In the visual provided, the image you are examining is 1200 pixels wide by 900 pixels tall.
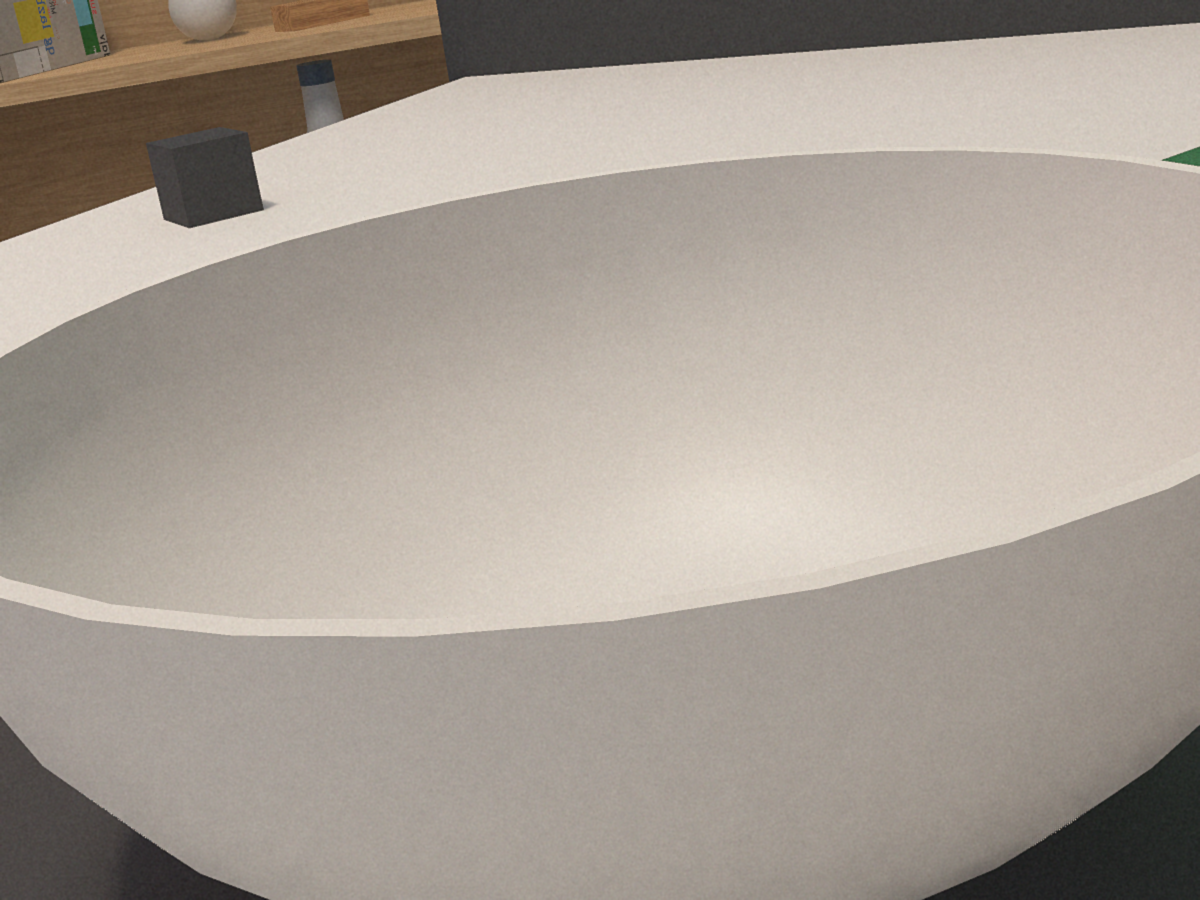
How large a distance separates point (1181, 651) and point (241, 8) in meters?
1.444

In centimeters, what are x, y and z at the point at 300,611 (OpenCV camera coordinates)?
(-4.7, 2.5, 26.1)

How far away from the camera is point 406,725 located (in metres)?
0.135

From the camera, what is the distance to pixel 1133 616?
5.54 inches

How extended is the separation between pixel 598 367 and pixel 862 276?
1.96 inches

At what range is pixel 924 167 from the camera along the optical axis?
0.915 feet

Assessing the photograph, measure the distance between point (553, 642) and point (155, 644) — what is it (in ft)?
0.117

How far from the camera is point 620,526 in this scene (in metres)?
0.287

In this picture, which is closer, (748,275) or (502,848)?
(502,848)

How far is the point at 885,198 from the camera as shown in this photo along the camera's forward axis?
11.20 inches

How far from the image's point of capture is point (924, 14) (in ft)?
2.845

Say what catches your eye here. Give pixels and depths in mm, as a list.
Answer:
- cube (205,176): 667 mm

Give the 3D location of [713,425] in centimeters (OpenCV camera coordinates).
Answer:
(2.0, -0.4, 29.4)

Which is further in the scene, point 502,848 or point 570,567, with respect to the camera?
point 570,567

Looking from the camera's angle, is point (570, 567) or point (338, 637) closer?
point (338, 637)

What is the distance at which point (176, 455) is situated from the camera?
10.29 inches

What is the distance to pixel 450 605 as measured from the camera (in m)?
0.273

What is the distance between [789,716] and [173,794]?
5.8 cm
